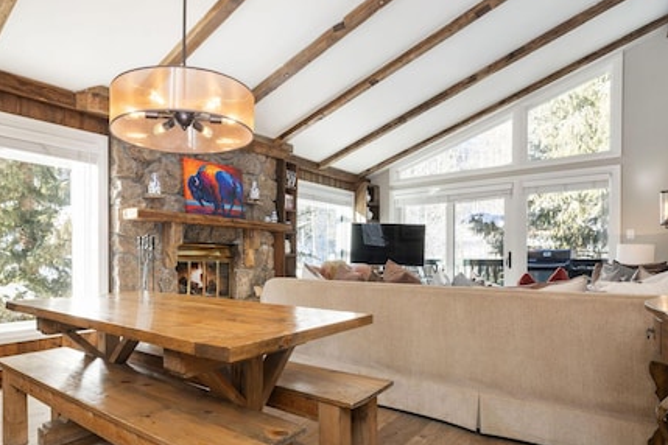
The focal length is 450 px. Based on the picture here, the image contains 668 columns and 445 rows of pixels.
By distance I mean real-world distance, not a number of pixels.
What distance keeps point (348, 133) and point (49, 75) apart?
3.92 metres

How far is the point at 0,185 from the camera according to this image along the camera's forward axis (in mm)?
3213

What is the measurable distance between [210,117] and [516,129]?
5.82 m

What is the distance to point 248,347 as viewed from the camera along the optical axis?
1.18 metres

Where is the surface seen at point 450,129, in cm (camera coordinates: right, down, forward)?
(172, -139, 728)

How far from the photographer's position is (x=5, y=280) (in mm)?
3193

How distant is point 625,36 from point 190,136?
594 cm

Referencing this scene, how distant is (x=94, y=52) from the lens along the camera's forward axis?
3.35 m

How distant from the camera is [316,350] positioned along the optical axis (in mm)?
2953

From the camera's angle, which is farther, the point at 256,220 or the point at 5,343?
the point at 256,220

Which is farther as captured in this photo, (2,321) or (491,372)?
(2,321)

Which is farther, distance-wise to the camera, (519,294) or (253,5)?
(253,5)

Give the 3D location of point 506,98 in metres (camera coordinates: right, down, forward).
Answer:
(2.38, -1.72, 6.90)

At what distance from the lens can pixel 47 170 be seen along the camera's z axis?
3.55 meters

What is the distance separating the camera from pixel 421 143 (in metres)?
7.48

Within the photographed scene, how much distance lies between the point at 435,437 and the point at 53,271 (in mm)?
3242

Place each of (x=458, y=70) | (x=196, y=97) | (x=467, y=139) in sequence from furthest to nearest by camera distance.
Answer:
1. (x=467, y=139)
2. (x=458, y=70)
3. (x=196, y=97)

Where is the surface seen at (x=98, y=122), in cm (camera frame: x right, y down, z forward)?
(-216, -92, 389)

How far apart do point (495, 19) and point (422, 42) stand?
77 centimetres

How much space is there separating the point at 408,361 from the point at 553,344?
0.73 meters

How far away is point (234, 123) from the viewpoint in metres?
2.34

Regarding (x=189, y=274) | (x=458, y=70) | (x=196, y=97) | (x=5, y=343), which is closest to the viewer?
(x=196, y=97)

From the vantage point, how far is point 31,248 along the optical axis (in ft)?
11.1
